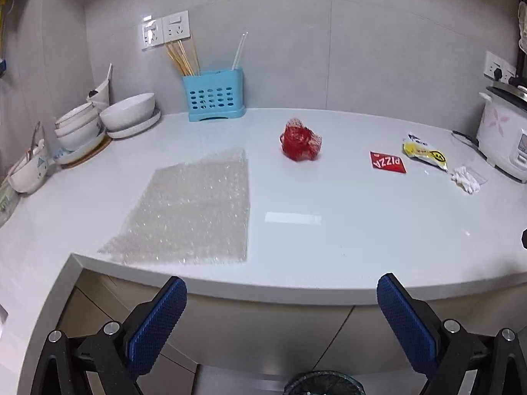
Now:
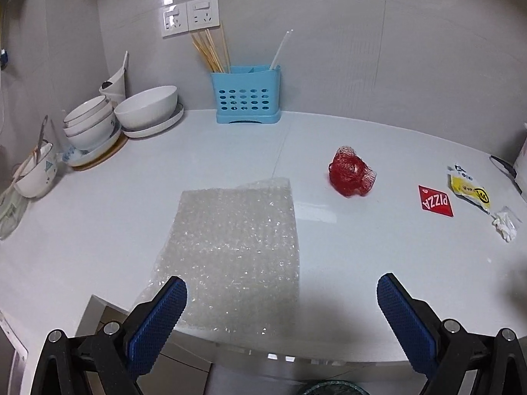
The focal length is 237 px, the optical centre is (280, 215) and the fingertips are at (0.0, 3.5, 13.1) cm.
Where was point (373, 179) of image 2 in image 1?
[320, 143]
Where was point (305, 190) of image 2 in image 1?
[260, 160]
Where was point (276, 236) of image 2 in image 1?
[230, 195]
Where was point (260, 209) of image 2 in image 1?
[218, 175]
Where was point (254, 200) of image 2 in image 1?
[214, 168]
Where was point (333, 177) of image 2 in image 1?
[284, 146]
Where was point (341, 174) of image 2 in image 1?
[289, 141]
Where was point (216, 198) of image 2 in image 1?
[183, 170]
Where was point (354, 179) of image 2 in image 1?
[301, 144]
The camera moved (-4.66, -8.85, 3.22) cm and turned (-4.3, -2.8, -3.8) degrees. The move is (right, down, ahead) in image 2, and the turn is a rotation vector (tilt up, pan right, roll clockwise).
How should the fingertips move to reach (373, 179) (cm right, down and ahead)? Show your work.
Same point in image 1: (320, 143)
Lens distortion: small
Corrected for the turn = (320, 143) rotated by (4.3, 2.8, 3.8) degrees = (339, 126)
Disparity in y = 126 - 179 = -53 px
Pixels from centre = 126 - 215 = -89 px
Depth = (focal length * move down - pixels from centre * move ahead) / disparity = (237 * (-8.85) - (-89) * 3.22) / (-53) = (-2097.45 - (-286.58)) / (-53) = -1810.87 / (-53) = 34.2 cm
Right of the camera: about 14.3 cm
Down from the camera: about -5.4 cm
From the fingertips = (right, down, depth) - fingertips = (14.3, -5.4, 34.2) - (0.0, 3.5, 13.1) = (14.3, -8.9, 21.1) cm
Would closing now pinch that exact spot? no
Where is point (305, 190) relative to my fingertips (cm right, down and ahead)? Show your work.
Same point in image 1: (260, 160)
Lens distortion: small
Corrected for the turn = (260, 160) rotated by (4.3, 2.8, 3.8) degrees = (276, 140)
Disparity in y = 140 - 190 = -50 px
Pixels from centre = 140 - 215 = -75 px
Depth = (focal length * move down - pixels from centre * move ahead) / disparity = (237 * (-8.85) - (-75) * 3.22) / (-50) = (-2097.45 - (-241.5)) / (-50) = -1855.95 / (-50) = 37.1 cm
Right of the camera = (x - centre x) * depth / focal length = (305 - 280) * 37.1 / 237 = 3.9 cm
Down from the camera = (y - centre y) * depth / focal length = (190 - 215) * 37.1 / 237 = -3.9 cm
From the fingertips = (right, down, depth) - fingertips = (3.9, -3.9, 37.1) - (0.0, 3.5, 13.1) = (3.9, -7.4, 24.0) cm
Would closing now pinch that exact spot? no
